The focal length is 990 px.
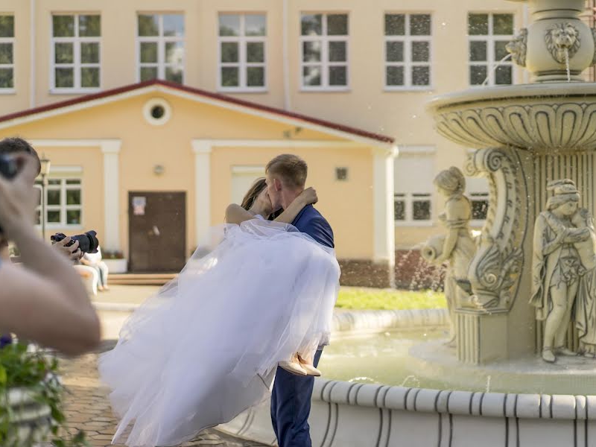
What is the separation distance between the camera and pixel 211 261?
578cm

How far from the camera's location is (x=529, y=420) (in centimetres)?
550

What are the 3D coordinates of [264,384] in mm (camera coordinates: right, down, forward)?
(-173, 840, 5162)

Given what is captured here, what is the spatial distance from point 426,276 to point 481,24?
8.16m

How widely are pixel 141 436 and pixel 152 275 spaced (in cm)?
2042

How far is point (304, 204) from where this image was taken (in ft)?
17.6

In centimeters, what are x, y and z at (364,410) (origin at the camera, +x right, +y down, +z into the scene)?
(40, 113, 596)

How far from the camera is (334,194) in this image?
27678 millimetres

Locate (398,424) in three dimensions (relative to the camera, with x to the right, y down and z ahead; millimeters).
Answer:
(591, 1185, 5814)

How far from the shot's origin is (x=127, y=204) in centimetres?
2757

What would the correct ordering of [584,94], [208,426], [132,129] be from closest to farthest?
[208,426], [584,94], [132,129]

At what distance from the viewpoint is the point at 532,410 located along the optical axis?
214 inches

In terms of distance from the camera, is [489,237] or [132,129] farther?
[132,129]

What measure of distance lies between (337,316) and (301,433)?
547 centimetres

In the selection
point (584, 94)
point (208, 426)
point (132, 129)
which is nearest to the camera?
point (208, 426)

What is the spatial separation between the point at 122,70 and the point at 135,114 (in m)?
2.88

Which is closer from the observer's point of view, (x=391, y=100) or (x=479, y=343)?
(x=479, y=343)

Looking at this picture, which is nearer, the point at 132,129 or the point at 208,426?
the point at 208,426

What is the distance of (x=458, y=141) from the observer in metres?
8.24

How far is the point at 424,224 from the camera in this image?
29.0 m

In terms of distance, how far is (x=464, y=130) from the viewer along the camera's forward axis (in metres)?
7.65

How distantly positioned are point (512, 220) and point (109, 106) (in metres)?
20.9

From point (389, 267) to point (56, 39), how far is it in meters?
12.1
